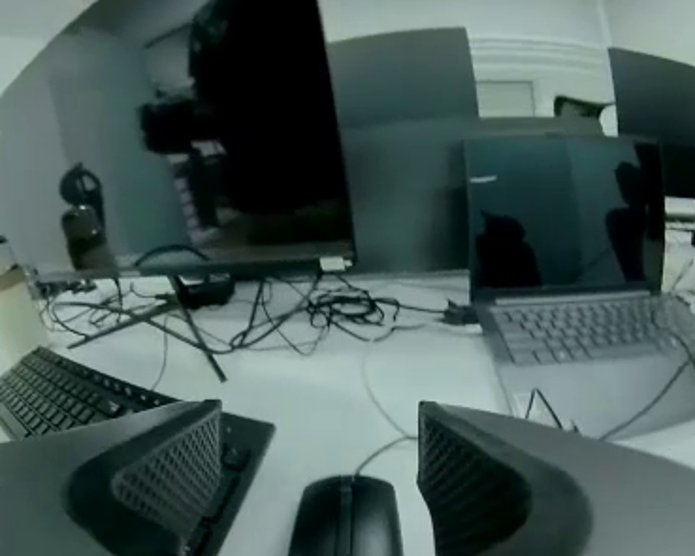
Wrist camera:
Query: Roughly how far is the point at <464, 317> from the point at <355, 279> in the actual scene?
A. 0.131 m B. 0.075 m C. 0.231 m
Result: C
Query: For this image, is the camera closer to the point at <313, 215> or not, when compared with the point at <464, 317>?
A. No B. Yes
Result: B
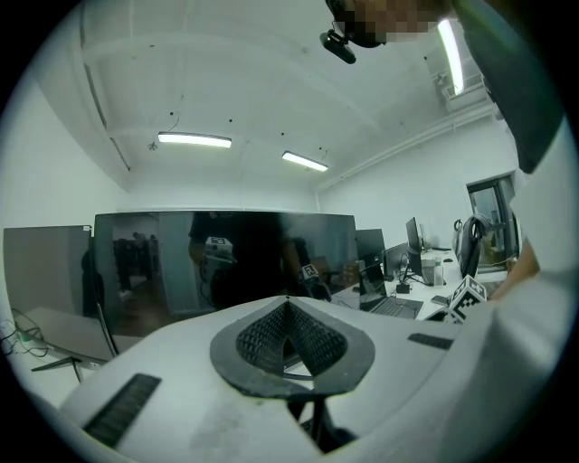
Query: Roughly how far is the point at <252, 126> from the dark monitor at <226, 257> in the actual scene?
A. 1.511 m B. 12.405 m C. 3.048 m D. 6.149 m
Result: C
